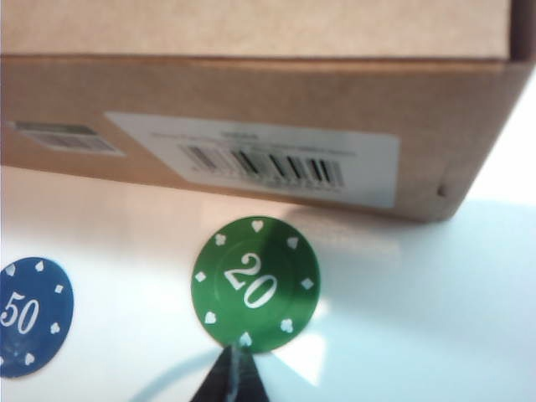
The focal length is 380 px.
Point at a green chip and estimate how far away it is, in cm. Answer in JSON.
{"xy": [255, 278], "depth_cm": 11.0}
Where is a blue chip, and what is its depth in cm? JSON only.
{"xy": [36, 296], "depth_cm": 12.7}
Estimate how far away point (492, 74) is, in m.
0.04
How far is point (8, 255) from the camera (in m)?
0.14
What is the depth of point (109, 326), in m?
0.12
